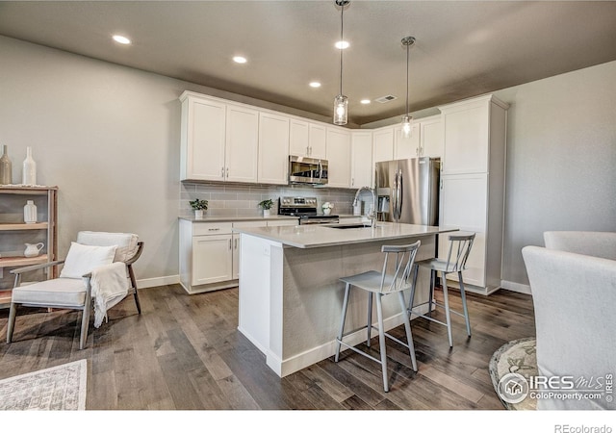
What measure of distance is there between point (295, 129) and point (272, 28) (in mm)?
1936

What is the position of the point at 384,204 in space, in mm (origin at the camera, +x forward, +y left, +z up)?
(4863, -1256, 197)

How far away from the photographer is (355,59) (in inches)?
131

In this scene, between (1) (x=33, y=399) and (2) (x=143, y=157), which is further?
(2) (x=143, y=157)

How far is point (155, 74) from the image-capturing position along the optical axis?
380 centimetres

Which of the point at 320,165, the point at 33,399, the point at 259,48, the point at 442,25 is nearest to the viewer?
the point at 33,399

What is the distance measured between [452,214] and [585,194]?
1398mm

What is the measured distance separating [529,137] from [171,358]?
4.69m

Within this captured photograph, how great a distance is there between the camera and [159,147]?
3869 mm

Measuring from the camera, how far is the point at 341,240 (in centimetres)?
197

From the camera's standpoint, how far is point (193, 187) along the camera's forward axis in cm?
414

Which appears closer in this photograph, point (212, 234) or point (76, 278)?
point (76, 278)

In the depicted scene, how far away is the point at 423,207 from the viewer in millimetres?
4242

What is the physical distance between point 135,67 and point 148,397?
144 inches

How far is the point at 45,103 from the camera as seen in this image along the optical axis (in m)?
3.18

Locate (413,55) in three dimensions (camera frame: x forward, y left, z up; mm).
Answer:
(3221, -1146, 1752)

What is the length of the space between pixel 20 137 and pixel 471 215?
521 cm

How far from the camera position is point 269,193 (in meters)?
4.78

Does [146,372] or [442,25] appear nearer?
[146,372]

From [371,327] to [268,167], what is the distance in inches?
112

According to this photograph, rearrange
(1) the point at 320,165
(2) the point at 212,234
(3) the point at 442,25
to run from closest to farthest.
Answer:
1. (3) the point at 442,25
2. (2) the point at 212,234
3. (1) the point at 320,165

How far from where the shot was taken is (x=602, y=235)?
6.56 feet

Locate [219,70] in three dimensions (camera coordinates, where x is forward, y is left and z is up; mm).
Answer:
(3672, 1091, 1807)
